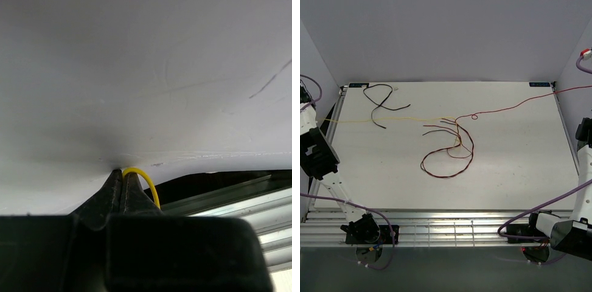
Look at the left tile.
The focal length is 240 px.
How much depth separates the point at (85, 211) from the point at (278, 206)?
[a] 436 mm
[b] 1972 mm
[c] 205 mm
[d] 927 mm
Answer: c
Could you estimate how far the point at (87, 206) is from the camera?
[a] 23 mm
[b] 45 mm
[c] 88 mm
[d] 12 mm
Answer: c
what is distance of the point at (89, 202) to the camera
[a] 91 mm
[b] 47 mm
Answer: a
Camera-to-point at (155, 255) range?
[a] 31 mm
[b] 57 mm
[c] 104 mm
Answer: a
